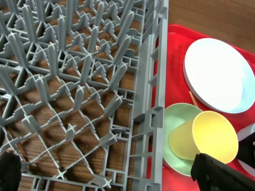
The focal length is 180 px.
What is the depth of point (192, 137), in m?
0.254
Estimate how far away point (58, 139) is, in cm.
29.0
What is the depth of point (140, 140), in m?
0.289
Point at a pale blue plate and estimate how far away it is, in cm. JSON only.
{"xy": [218, 74], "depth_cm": 41.4}
